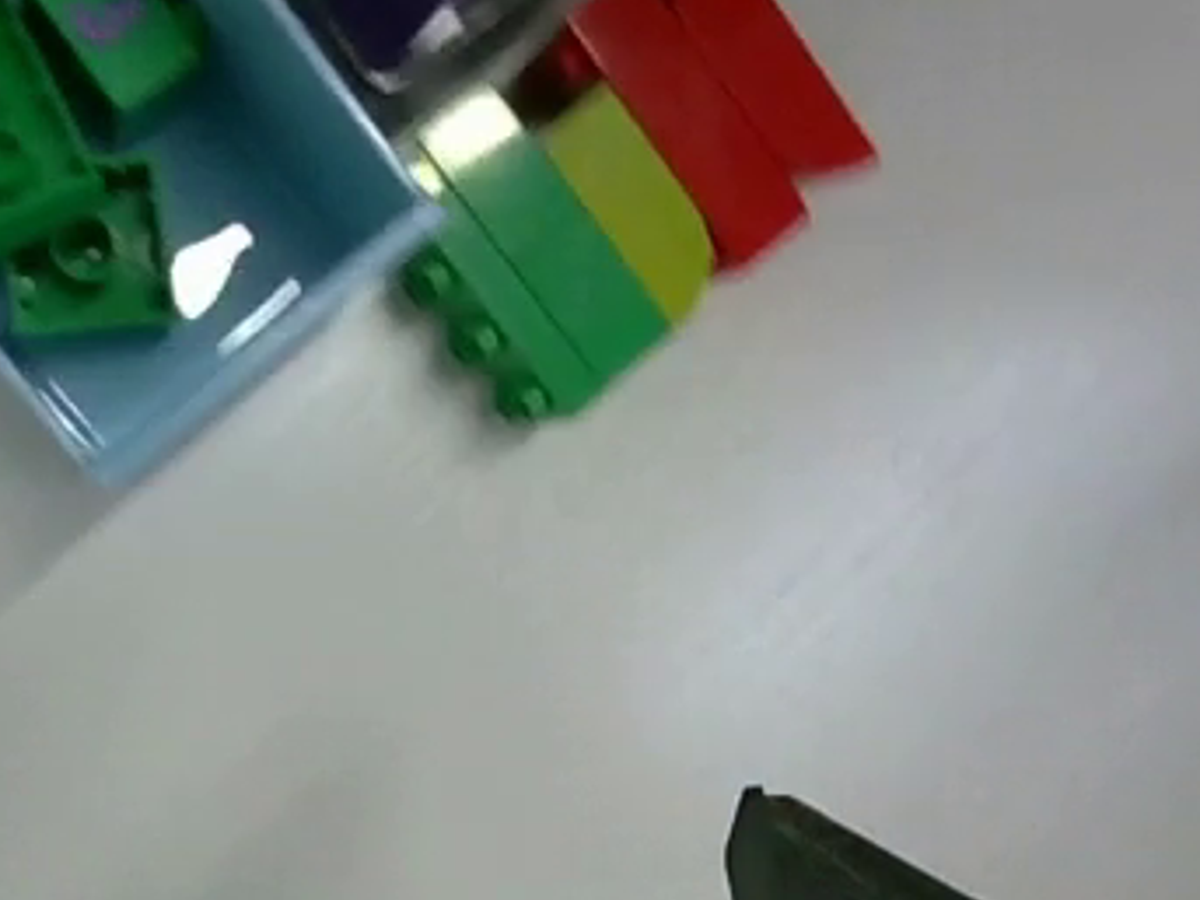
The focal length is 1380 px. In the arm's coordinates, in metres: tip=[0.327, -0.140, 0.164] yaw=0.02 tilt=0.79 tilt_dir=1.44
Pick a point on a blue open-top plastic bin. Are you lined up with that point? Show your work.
Blue open-top plastic bin: at (288, 201)
Going straight down, the gripper lands at: (261, 675)
Error right in the image ≈ 0.007 m
Error up in the image ≈ 0.100 m
Image right, in the arm's axes = (cos(yaw), sin(yaw)) = (cos(0.02), sin(0.02)) = (1.000, 0.020)
Image up, in the arm's axes = (-sin(yaw), cos(yaw)) = (-0.020, 1.000)
Move = error right · image right + error up · image up = 0.007 · (1.000, 0.020) + 0.100 · (-0.020, 1.000) = (0.005, 0.100) m
Goal = tip + move = (0.327, -0.140) + (0.005, 0.100) = (0.332, -0.040) m
Distance to move = √(0.005² + 0.100²) = 0.100 m
Lined up (within 0.02 m)? 0.100 ≥ 0.02, so no
